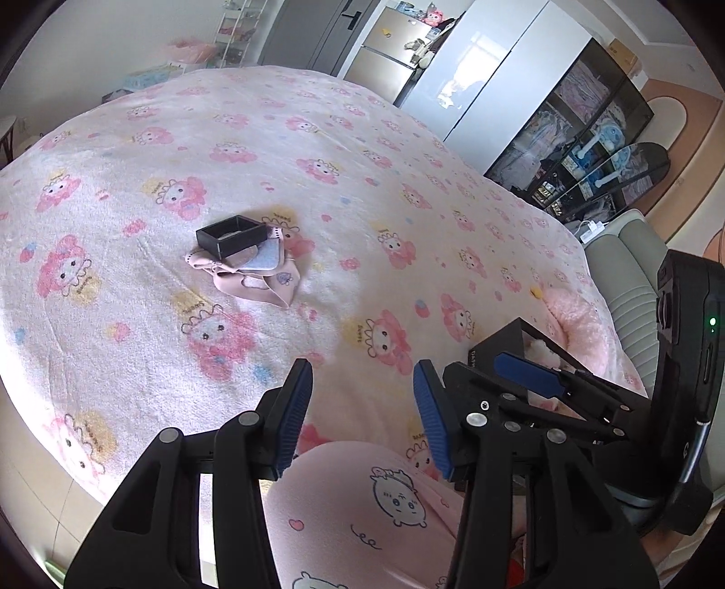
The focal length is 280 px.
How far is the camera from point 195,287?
0.879 ft

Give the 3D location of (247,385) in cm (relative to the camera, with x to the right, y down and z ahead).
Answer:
(-11.0, 8.7, 24.4)

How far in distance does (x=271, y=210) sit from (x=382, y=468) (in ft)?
1.185

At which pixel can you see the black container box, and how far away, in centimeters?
[507,338], 36.4 centimeters

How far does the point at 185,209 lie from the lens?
0.303m

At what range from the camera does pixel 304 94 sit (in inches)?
28.81

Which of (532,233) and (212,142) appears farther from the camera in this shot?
(532,233)

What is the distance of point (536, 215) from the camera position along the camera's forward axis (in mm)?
1129

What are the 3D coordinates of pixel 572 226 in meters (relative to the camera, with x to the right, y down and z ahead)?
(1.682, -0.550, 1.700)

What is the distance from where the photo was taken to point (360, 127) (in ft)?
2.468

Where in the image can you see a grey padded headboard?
(635,271)

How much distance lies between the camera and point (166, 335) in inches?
8.81

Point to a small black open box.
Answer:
(231, 233)

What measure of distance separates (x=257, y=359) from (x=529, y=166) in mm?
2180

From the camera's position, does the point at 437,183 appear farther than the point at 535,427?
Yes

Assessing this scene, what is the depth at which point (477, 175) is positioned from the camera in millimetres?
1095

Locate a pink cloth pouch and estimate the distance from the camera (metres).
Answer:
[265,282], 0.300 metres

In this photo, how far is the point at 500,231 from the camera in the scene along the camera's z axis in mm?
814

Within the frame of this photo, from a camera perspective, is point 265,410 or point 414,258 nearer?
point 265,410

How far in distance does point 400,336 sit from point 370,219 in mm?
228

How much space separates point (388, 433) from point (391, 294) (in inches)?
7.88
